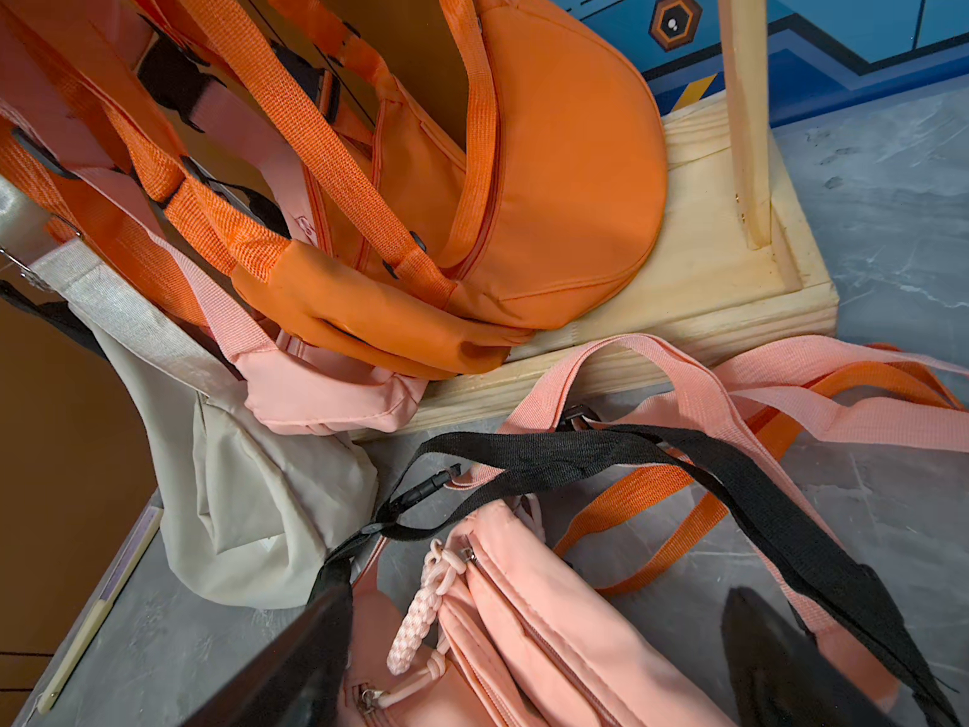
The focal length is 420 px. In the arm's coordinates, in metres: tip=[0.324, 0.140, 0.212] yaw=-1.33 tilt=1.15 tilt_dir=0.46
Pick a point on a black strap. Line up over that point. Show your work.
Black strap: pixel (544, 461)
Spot straight below the gripper: (668, 661)
Error right in the picture ≈ -0.067 m
Error up in the picture ≈ 0.109 m
Picture right, in the arm's axes = (cos(yaw), sin(yaw)) = (cos(-1.33), sin(-1.33)) = (0.238, -0.971)
Picture up, in the arm's axes = (-sin(yaw), cos(yaw)) = (0.971, 0.238)
Move = error right · picture right + error up · picture up = -0.067 · (0.238, -0.971) + 0.109 · (0.971, 0.238) = (0.090, 0.091) m
Goal = tip + move = (0.324, 0.140) + (0.090, 0.091) = (0.414, 0.231) m
Length of the move = √(0.090² + 0.091²) = 0.128 m
Lined up before the move (within 0.02 m)? 0.128 ≥ 0.02, so no
